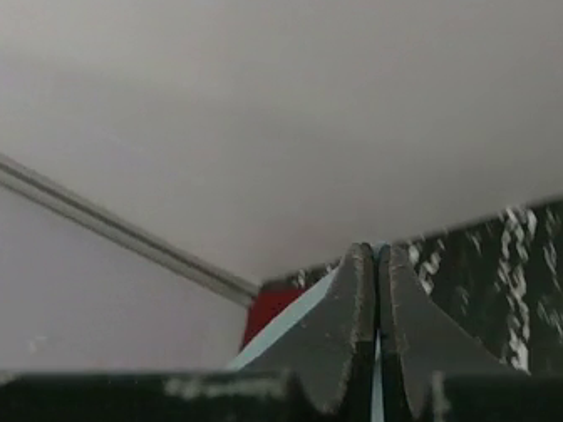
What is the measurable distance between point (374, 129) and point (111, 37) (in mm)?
271

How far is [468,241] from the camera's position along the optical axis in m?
0.767

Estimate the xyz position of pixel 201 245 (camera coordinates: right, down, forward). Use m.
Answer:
(-0.118, 0.052, 1.040)

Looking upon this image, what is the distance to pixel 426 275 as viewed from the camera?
80.1cm

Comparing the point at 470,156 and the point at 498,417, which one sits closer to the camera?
the point at 498,417

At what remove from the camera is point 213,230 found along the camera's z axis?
97.9cm

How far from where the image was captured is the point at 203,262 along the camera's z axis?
108.8 centimetres

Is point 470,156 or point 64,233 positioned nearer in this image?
point 470,156

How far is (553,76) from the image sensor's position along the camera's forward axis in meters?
0.535

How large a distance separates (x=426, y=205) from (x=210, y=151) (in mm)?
263

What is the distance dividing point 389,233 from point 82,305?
44.9 cm

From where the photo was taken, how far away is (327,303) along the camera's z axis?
0.354 feet

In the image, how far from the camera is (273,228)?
3.039 ft

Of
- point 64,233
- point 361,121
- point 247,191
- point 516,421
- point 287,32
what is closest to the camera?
point 516,421

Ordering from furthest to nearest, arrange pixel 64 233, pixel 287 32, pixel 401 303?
pixel 64 233, pixel 287 32, pixel 401 303

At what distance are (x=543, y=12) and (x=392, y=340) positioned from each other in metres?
0.466

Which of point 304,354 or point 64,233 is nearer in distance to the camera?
point 304,354

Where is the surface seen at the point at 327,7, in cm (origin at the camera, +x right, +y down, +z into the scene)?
(3.8, -17.0, 54.1)

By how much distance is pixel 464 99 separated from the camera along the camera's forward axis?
0.592 meters

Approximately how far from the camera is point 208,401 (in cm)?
3.5

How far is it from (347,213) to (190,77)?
27.5 centimetres

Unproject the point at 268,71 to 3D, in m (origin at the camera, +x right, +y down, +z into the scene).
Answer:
(-0.011, -0.134, 0.634)

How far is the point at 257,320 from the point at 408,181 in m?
0.402
